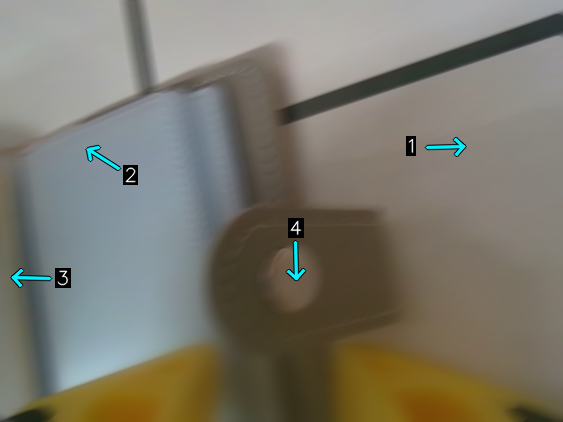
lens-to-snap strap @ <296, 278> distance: 6 cm.
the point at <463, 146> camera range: 8 cm.
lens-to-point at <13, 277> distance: 12 cm.
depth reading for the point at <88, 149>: 10 cm.
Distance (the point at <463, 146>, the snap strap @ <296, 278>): 5 cm.
